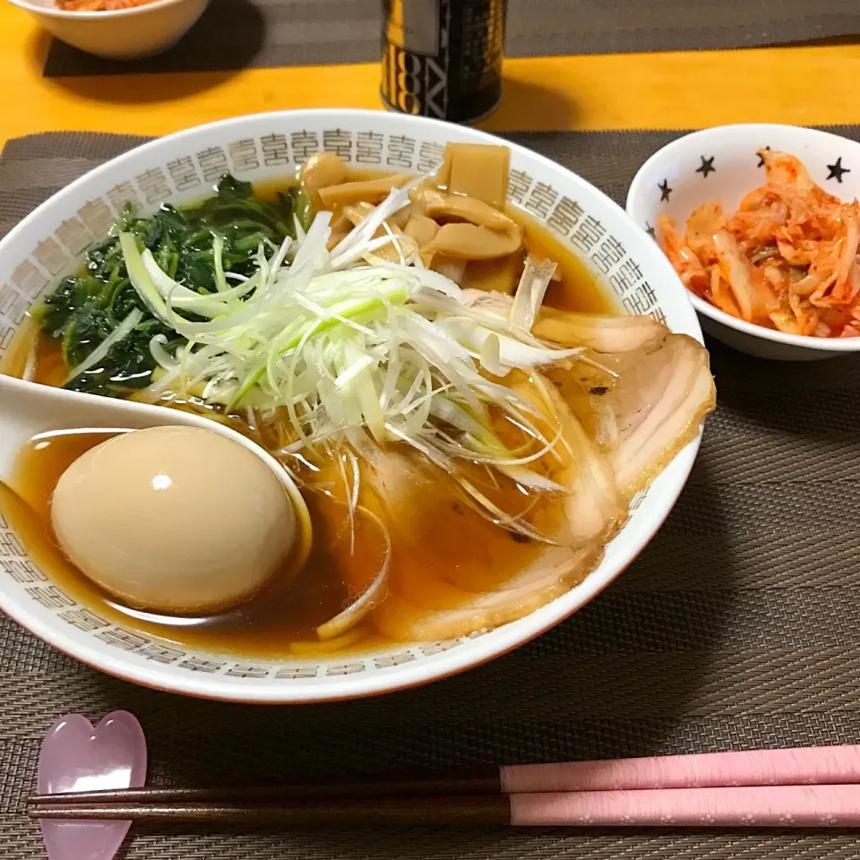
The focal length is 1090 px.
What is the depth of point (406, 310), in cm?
28.1
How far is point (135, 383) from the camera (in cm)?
29.6
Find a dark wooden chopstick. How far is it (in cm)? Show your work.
Pixel: (301, 812)
Edge pixels: (29, 812), (509, 812)
Apparent size = 509 − 29 = 480 px
Physical size ≈ 10.5 cm
Distance = focal length × physical size / apparent size = 1090 × 10.5 / 480 = 23.8 cm
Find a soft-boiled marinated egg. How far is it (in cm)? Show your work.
Pixel: (173, 520)
Edge pixels: (51, 503), (295, 534)
Apparent size = √((295 − 51)² + (534 − 503)²) = 246 px
Physical size ≈ 5.7 cm
Distance = focal length × physical size / apparent size = 1090 × 5.7 / 246 = 25.3 cm
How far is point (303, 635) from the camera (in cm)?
25.8
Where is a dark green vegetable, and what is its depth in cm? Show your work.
Pixel: (176, 257)
Edge pixels: (63, 351), (296, 187)
Apparent size = √((296 − 63)² + (351 − 187)²) = 285 px
Physical size ≈ 8.0 cm
Distance = focal length × physical size / apparent size = 1090 × 8.0 / 285 = 30.6 cm
